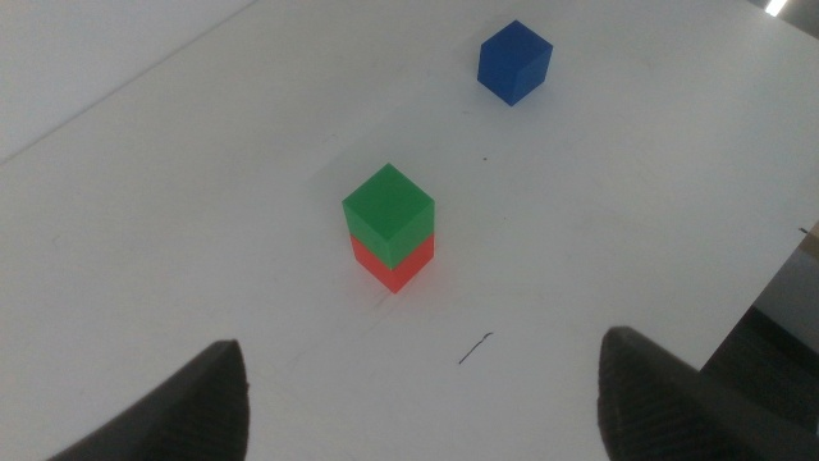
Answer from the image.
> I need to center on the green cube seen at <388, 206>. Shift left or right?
Left.
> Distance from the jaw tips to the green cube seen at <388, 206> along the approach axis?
30.5 centimeters.
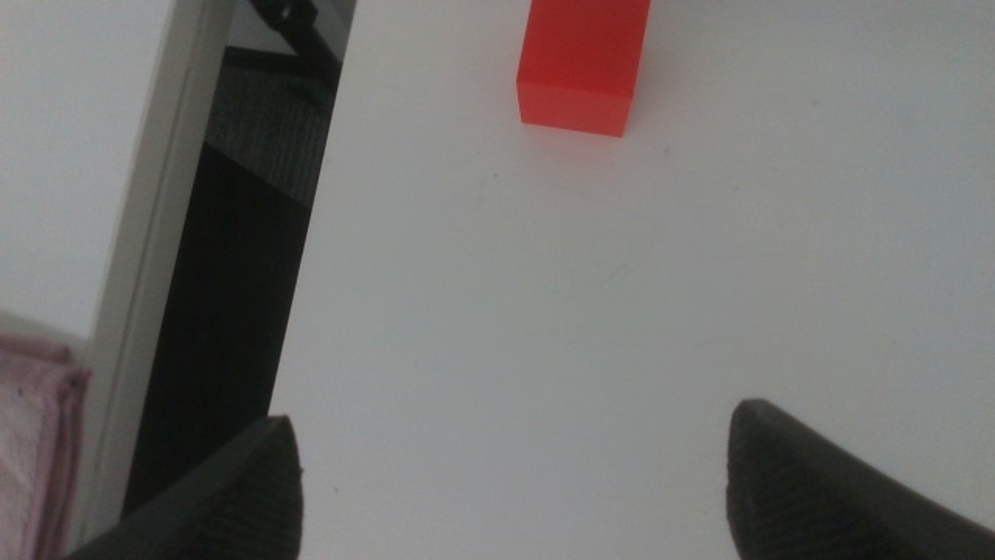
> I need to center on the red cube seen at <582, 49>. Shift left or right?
Right.
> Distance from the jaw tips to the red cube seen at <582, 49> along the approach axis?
20.7 centimeters.
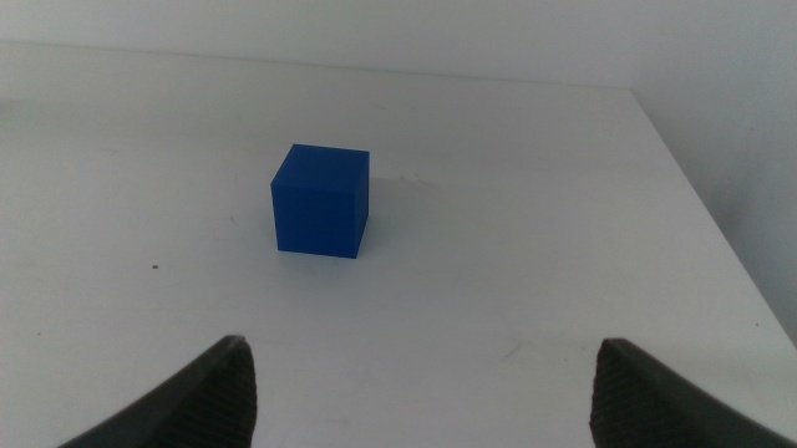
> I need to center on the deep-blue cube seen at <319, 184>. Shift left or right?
Left.
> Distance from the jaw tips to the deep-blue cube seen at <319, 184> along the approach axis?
22.7 centimeters.
